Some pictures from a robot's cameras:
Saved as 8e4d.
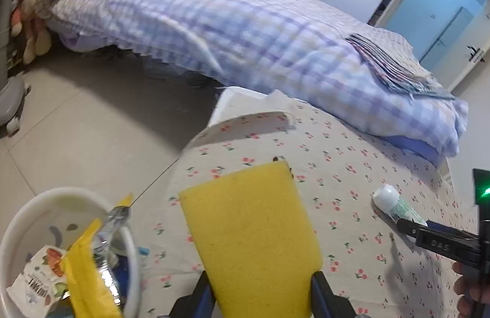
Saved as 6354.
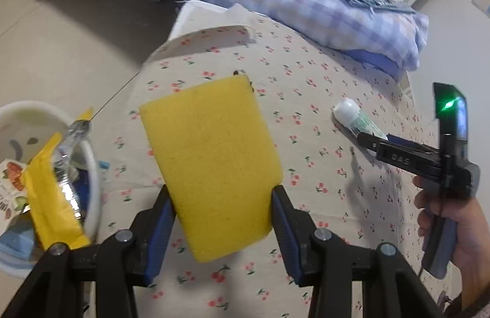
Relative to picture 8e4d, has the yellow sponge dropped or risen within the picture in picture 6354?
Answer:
risen
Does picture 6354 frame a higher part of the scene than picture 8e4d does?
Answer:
no
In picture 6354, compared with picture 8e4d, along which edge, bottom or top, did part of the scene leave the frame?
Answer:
top
